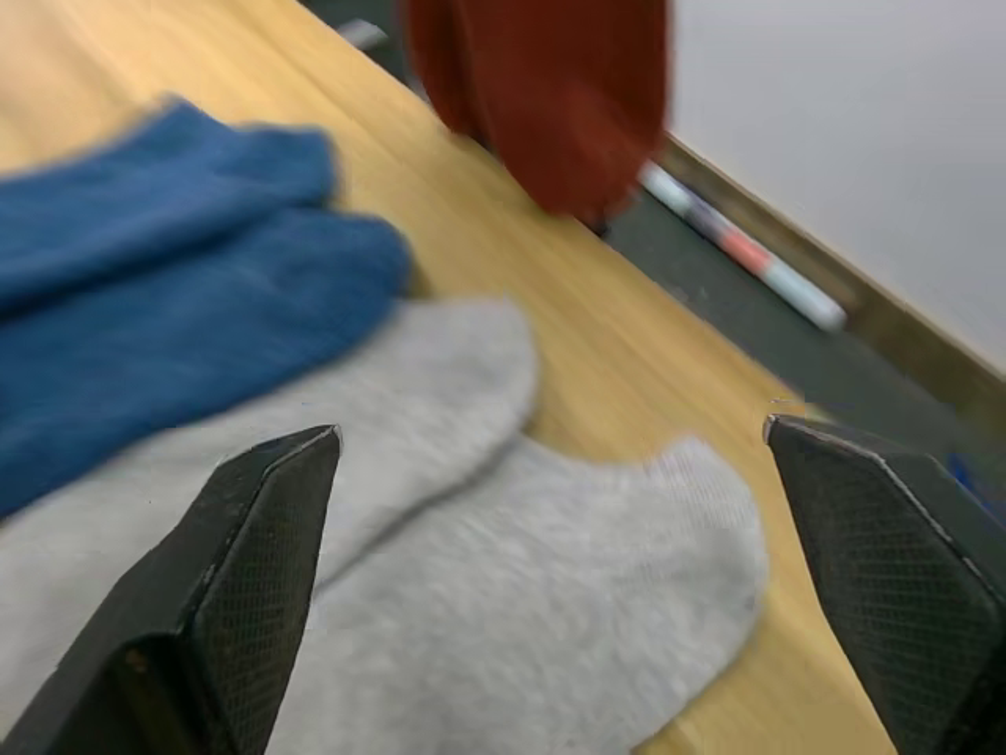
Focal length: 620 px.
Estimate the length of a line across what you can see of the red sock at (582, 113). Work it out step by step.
Actual size: about 10.0 cm
Edge pixels: (437, 113), (665, 113)
Apparent size = 665 - 437 = 228 px
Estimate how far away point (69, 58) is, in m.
0.308
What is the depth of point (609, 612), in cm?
16.4
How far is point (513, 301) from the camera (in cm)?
22.6
